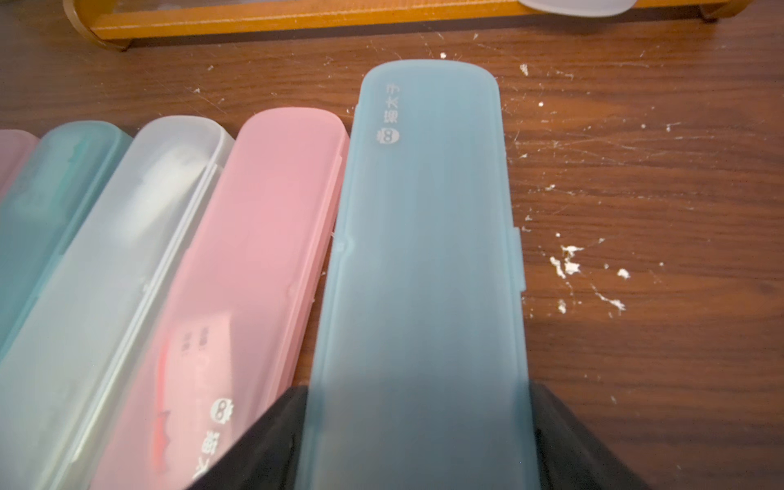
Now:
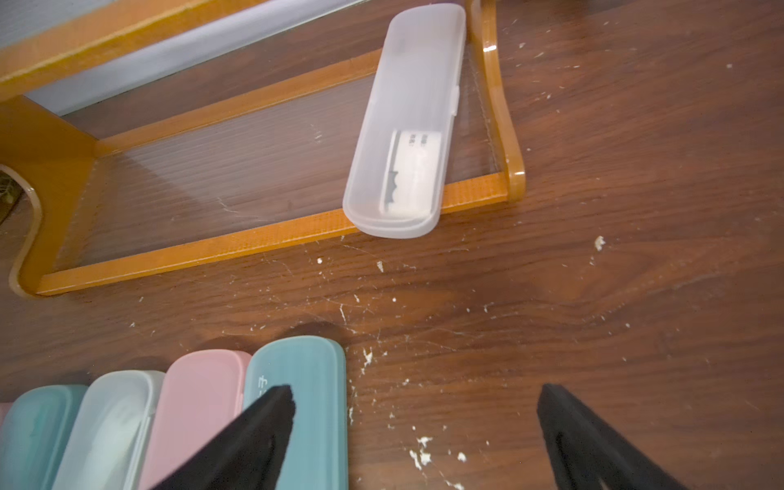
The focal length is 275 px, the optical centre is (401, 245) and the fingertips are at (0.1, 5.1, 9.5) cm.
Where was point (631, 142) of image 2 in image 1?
out of view
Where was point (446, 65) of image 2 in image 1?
out of view
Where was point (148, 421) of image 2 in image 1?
[215, 168]
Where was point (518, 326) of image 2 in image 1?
[714, 151]
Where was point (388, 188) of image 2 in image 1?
out of view
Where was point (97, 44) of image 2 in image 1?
out of view
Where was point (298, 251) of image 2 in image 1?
[415, 43]
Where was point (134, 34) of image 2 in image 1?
out of view
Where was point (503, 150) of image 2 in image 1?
out of view
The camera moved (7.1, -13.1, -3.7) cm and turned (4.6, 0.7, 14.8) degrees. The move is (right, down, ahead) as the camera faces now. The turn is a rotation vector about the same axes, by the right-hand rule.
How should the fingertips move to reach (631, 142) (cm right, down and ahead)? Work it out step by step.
Match in image 1: out of view, so can't triangulate
Depth: about 22.0 cm
Right of the camera: about 18.5 cm
Down from the camera: about -7.7 cm
Offset = (right, down, depth) - fingertips = (18.5, -7.7, 22.0) - (0.1, 5.1, 9.5) = (18.4, -12.8, 12.5) cm
Is that point where the fingertips would close? no
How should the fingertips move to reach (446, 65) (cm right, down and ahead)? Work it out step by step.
Match in image 1: out of view, so can't triangulate
Depth: about 23.8 cm
Right of the camera: about 3.9 cm
Down from the camera: about -14.6 cm
Offset = (right, down, depth) - fingertips = (3.9, -14.6, 23.8) - (0.1, 5.1, 9.5) = (3.8, -19.7, 14.3) cm
Is that point where the fingertips would close? no
